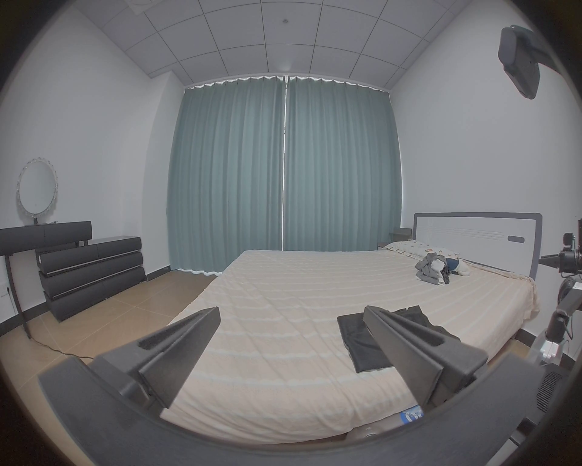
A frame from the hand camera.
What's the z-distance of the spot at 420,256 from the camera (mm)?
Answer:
~1139 millimeters
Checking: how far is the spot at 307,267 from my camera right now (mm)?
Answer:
~1075 millimeters
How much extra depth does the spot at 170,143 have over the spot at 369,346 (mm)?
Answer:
~1382 millimeters
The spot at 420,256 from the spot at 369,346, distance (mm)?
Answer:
~1253 millimeters
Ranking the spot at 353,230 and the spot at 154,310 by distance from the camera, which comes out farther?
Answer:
the spot at 353,230
